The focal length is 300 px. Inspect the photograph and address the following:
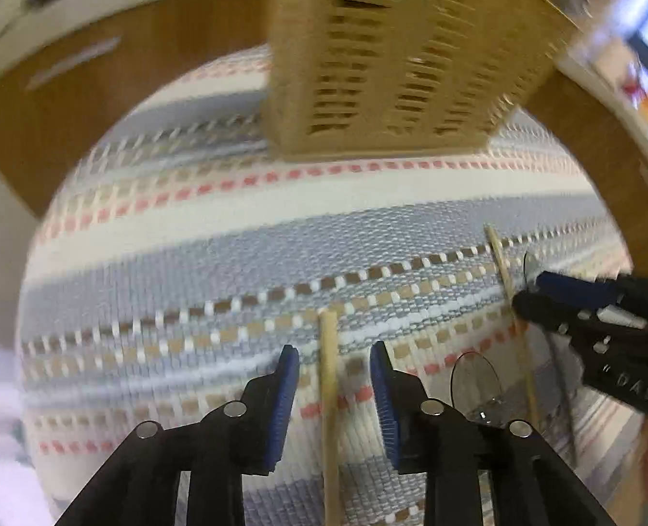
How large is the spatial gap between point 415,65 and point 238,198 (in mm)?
118

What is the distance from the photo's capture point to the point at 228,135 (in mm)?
174

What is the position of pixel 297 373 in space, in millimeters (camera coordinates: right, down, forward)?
(-11, 45, 116)

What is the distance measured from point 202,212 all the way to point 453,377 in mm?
161

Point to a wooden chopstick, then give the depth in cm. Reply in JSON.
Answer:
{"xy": [330, 418], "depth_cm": 12.0}

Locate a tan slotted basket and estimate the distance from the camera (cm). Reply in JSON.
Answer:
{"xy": [409, 58], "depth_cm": 11.6}

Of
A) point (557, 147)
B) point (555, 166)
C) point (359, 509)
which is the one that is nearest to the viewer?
point (359, 509)

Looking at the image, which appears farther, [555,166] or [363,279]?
[555,166]

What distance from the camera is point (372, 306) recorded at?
14.5cm

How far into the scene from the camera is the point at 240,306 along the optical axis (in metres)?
0.134

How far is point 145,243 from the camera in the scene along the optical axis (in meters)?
0.138

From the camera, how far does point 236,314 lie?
0.133 meters

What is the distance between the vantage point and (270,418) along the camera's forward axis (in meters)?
0.075

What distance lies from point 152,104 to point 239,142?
0.307ft

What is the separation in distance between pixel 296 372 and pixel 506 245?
164 mm

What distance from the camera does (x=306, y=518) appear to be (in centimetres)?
9.8

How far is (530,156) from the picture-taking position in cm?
23.7

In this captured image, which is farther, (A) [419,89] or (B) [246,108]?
(B) [246,108]

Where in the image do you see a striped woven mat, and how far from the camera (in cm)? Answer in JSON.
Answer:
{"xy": [191, 260], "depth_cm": 13.9}

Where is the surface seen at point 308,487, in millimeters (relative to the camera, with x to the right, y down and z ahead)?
(-8, 101, 105)
